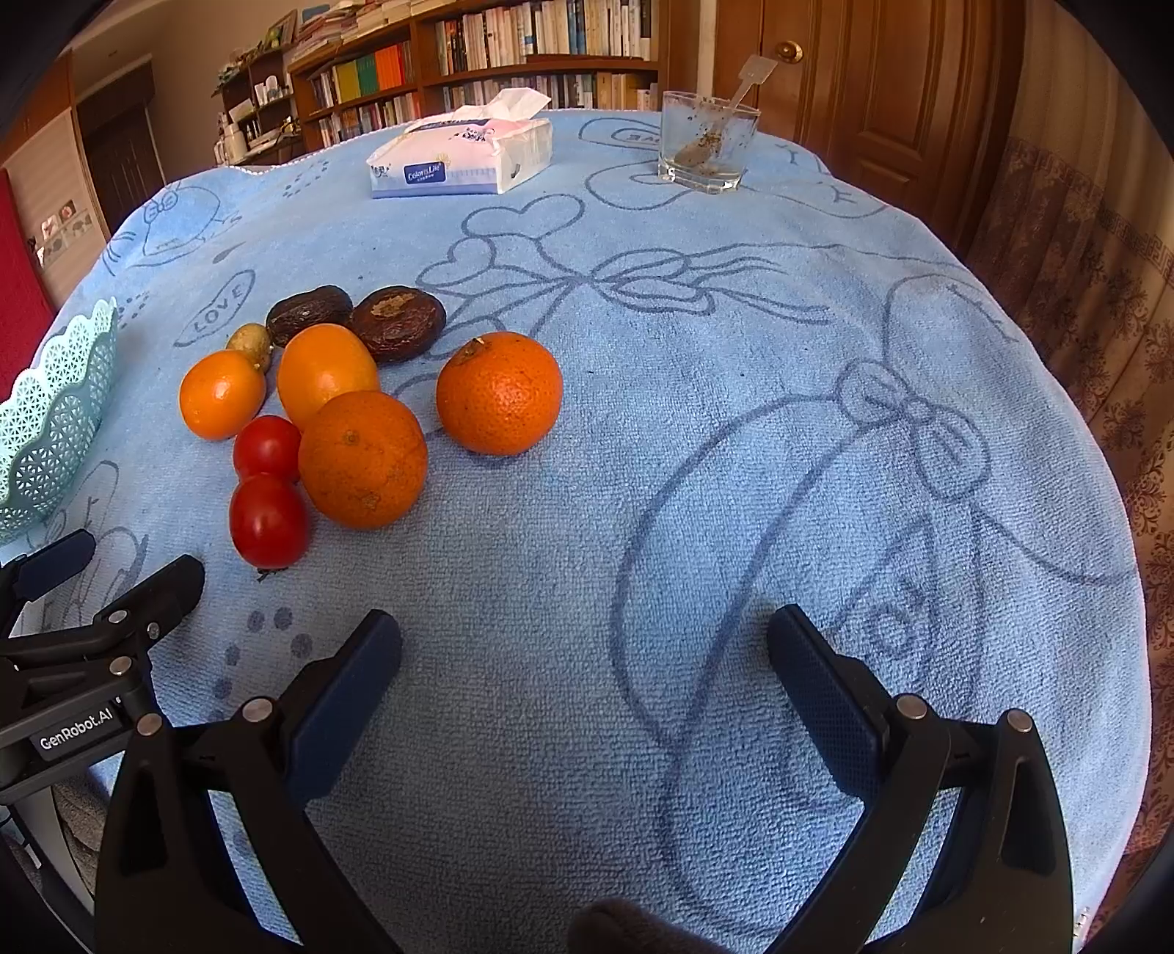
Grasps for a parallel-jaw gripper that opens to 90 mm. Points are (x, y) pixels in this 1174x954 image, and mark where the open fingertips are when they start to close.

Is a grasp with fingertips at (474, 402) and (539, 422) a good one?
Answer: No

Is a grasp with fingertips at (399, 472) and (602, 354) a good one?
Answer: No

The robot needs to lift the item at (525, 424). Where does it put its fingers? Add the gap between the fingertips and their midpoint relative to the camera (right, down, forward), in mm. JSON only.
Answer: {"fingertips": [[425, 387], [603, 442]], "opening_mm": 66, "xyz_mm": [-25, -22, 140]}

